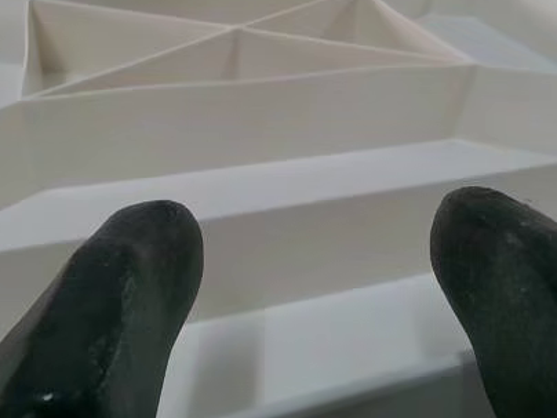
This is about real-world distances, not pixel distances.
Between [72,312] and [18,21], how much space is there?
0.799 feet

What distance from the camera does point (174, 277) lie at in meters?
0.088

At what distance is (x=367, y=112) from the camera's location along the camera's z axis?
0.719ft

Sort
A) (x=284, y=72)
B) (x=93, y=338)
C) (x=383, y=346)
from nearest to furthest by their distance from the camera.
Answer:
(x=93, y=338), (x=383, y=346), (x=284, y=72)

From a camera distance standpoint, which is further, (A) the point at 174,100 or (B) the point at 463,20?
(B) the point at 463,20

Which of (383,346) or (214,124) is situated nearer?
(383,346)

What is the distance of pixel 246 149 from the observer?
0.689ft

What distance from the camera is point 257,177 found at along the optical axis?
0.205m

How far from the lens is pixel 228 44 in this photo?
23.1cm

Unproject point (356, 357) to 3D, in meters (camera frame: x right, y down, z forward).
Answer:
(0.019, 0.036, 0.140)

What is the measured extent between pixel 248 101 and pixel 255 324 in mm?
84

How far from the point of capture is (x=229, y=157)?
0.208m

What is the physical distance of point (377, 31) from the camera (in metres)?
0.283

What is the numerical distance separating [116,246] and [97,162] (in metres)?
0.118

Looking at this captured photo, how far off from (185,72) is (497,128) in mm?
133

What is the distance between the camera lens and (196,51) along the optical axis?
223mm

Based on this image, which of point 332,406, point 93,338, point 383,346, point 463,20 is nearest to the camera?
point 93,338

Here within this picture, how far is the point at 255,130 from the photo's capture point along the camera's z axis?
8.14 inches

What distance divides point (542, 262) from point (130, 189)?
5.68 inches

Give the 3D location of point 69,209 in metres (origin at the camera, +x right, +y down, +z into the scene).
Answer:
(-0.066, 0.000, 0.174)

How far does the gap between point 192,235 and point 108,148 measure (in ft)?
0.316

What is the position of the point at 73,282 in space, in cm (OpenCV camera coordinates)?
(-2.5, 0.9, 6.8)

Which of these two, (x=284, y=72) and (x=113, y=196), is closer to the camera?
(x=113, y=196)
